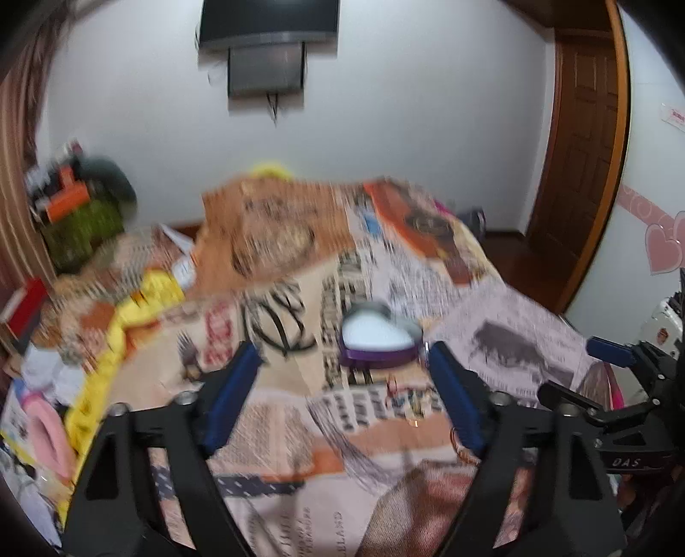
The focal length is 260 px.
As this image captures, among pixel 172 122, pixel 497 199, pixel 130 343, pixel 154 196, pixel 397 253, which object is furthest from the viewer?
pixel 497 199

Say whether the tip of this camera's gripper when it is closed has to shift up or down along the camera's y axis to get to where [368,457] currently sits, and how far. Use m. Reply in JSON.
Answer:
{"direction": "down", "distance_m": 0.112}

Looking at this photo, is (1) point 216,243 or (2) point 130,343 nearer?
(2) point 130,343

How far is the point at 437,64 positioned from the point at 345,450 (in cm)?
179.0

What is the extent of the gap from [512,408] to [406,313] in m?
0.300

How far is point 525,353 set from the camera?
0.272 m

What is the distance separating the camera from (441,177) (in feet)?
5.210

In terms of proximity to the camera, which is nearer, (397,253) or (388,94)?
(397,253)

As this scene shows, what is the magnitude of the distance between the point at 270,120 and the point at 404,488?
1.518 m

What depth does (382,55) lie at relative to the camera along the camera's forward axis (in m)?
1.072

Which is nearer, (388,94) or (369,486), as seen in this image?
(369,486)

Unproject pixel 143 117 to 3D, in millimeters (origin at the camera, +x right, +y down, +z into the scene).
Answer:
(-1140, -904, 963)

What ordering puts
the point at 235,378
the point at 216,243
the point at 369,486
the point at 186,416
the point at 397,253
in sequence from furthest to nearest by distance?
the point at 216,243 → the point at 397,253 → the point at 369,486 → the point at 235,378 → the point at 186,416

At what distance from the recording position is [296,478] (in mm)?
169

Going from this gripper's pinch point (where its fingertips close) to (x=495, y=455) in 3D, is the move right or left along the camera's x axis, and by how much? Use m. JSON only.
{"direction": "right", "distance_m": 0.041}

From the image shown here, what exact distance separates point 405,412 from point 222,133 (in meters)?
1.500

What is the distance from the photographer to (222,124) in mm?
1146

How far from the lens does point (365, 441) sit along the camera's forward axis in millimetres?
189

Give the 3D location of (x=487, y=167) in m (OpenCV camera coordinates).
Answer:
(1.049, -0.786, 1.589)

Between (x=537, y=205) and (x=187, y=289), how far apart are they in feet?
7.804

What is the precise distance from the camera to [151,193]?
123.5 cm

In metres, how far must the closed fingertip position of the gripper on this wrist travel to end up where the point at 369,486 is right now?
0.132

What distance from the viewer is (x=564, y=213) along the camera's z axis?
4.651 feet

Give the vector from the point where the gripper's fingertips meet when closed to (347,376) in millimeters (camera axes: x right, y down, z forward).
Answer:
(5, 72, 135)

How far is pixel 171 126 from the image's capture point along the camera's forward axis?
1057 mm

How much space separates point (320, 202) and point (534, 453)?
0.759 meters

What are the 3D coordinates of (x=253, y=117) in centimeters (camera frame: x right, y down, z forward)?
(-48.5, -85.1, 117.0)
